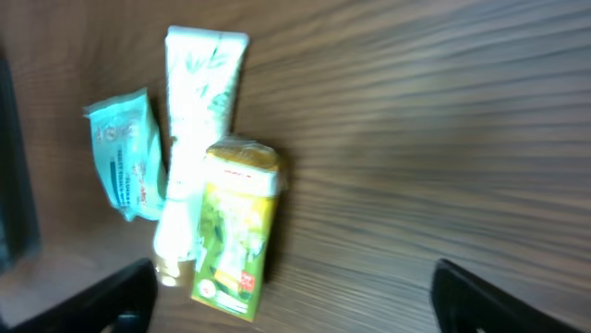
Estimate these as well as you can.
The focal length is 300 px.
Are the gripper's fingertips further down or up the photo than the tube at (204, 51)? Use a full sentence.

In the photo, the gripper's fingertips appear further down.

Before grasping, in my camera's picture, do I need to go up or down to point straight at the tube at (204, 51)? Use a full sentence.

To face the tube head-on, the arm should shift in its camera frame up.

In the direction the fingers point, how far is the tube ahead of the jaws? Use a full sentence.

Along the tool axis, the tube sits beyond the tool tip by 18.0cm.

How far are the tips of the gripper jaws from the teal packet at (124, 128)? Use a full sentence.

Measured at the fingertips, my distance to the teal packet is 26.0cm.

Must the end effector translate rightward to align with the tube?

no

